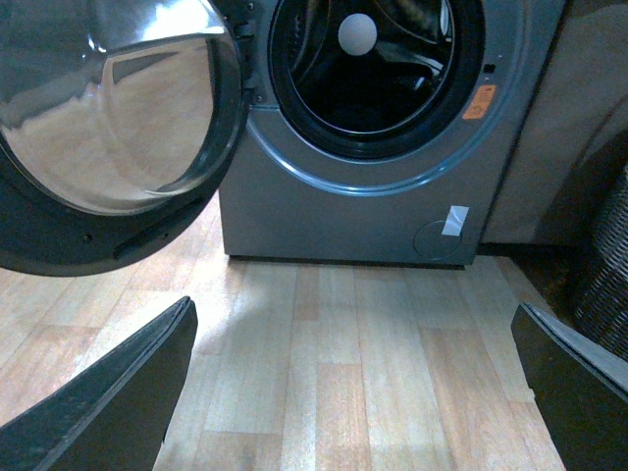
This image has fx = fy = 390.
How far into the scene is point 373,364, counting from the camera?

0.759 metres

Which is at less depth: point 459,385 or point 337,285?

point 459,385

how far is point 394,418 from point 578,143 in real life

0.670 metres

From the camera's point of view, which is nearer: point 485,269 or point 578,143?

point 578,143

